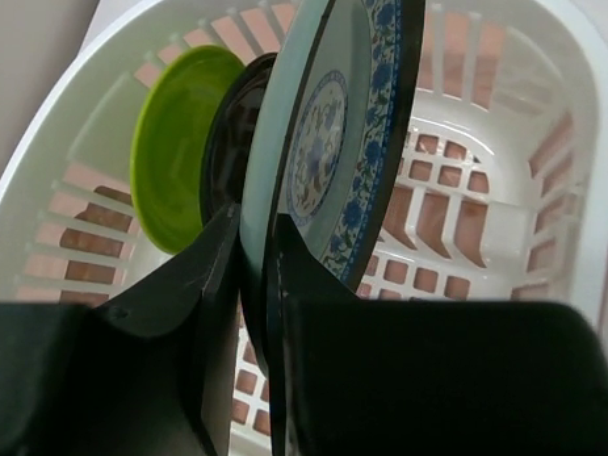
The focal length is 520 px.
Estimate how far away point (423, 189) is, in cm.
34.7
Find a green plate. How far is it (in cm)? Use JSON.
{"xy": [185, 97], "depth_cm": 34.1}
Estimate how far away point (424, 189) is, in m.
0.347
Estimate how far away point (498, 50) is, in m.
0.296
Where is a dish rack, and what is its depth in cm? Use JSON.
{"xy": [518, 180], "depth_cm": 35.6}
